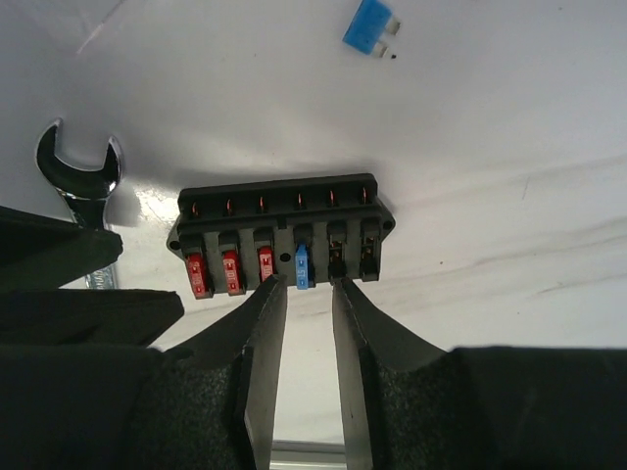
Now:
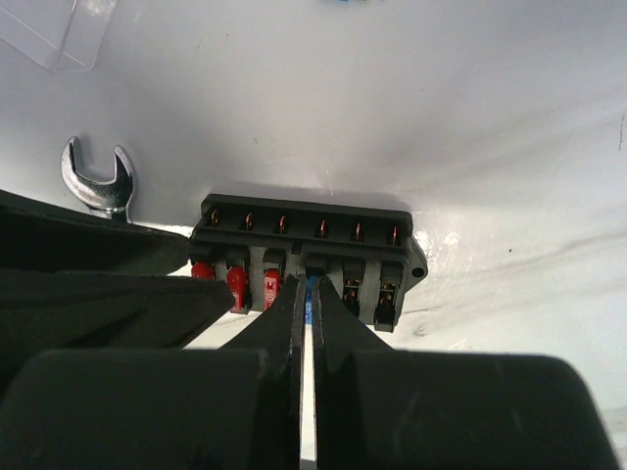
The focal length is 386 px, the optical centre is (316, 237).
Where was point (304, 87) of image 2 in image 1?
[313, 115]
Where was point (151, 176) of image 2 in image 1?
[141, 170]
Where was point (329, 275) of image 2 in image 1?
moved
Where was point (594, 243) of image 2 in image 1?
[495, 260]
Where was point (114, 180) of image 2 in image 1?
[100, 168]
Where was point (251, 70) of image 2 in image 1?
[269, 92]
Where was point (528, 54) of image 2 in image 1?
[482, 123]
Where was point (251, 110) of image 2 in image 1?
[260, 125]
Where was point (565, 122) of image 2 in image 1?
[495, 175]
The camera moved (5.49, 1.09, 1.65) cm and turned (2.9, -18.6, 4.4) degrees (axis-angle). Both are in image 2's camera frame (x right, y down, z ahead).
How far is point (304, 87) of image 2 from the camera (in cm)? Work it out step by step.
Same point in image 1: (313, 115)
Lens distortion: small
Corrected for the turn = (313, 115) rotated by (-2.9, 18.6, -4.4) degrees = (432, 127)
Shift in x = 432 - 304 = 128 px
Pixels from centre = 432 - 316 = 116 px
Depth = (focal length * move right - pixels from centre * move ahead) / shift = (386 * 5.49 - 116 * 1.65) / 128 = (2119.14 - 191.4) / 128 = 1927.74 / 128 = 15.1 cm
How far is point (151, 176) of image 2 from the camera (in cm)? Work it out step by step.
Same point in image 1: (141, 170)
Lens distortion: small
Corrected for the turn = (141, 170) rotated by (-2.9, 18.6, -4.4) degrees = (274, 203)
Shift in x = 274 - 151 = 123 px
Pixels from centre = 274 - 316 = -42 px
Depth = (focal length * move right - pixels from centre * move ahead) / shift = (386 * 5.49 - (-42) * 1.65) / 123 = (2119.14 - (-69.3)) / 123 = 2188.44 / 123 = 17.8 cm
